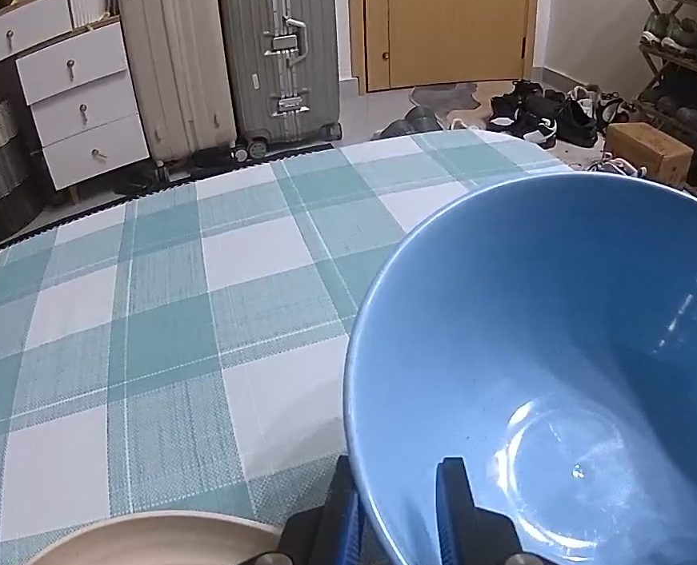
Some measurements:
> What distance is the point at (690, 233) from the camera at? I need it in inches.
It's 7.4 inches away.
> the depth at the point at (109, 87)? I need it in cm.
166.2 centimeters, roughly.
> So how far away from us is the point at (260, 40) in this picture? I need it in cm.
Around 175.3 centimeters.
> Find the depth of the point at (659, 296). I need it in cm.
It's 20.0 centimeters away.
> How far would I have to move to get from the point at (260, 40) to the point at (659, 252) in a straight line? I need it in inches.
Roughly 74.4 inches in a straight line.
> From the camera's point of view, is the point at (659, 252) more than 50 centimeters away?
No
